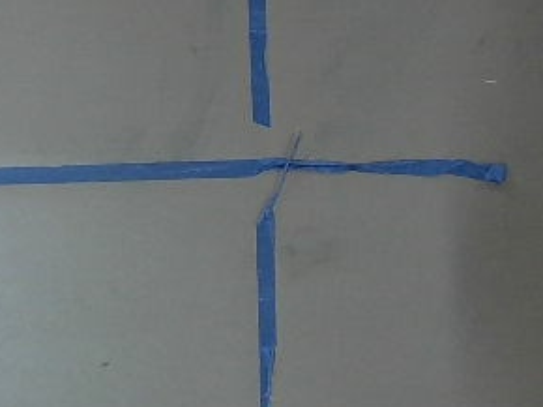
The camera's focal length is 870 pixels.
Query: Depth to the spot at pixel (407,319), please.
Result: 20.0 in
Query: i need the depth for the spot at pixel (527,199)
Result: 20.0 in
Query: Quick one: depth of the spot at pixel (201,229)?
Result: 19.5 in
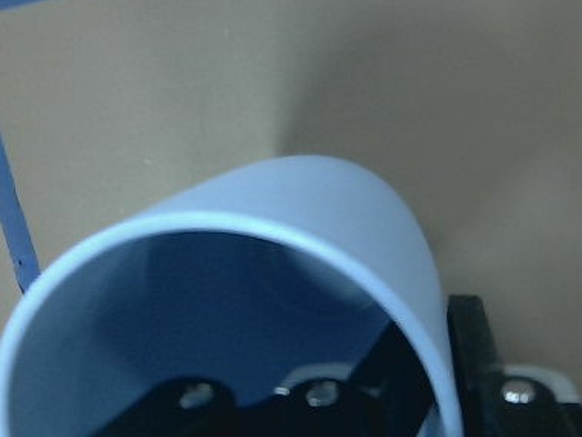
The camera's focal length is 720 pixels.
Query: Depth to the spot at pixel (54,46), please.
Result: 10.1 in
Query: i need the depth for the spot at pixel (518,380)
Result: 4.5 in
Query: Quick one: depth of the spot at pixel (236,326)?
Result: 8.3 in
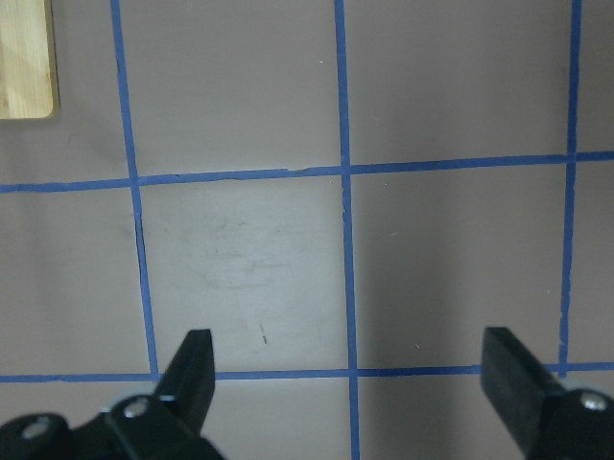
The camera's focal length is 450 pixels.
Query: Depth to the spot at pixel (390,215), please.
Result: 19.5 in
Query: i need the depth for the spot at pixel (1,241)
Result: 20.7 in
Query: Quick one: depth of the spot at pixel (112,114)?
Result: 19.5 in
